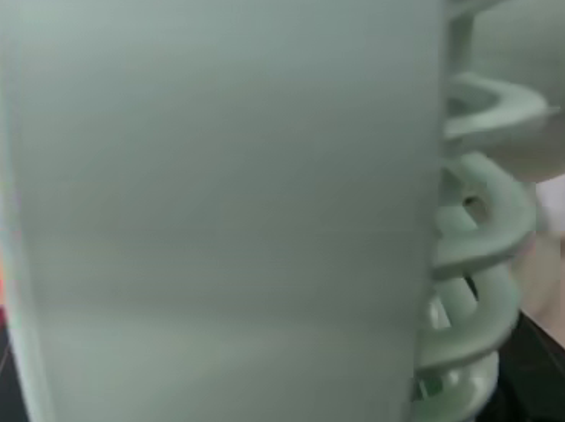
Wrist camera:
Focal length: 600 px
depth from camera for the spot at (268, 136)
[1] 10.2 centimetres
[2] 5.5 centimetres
2
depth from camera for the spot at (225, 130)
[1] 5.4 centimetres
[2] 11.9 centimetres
1
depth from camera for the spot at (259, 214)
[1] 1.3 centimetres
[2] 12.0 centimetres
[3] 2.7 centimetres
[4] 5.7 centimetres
4
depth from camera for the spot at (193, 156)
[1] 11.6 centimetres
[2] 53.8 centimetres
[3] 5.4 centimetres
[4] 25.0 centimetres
3
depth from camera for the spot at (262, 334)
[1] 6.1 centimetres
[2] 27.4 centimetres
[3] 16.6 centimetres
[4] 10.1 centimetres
1
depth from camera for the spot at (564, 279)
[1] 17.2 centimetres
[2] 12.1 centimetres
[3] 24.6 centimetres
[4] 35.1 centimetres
3
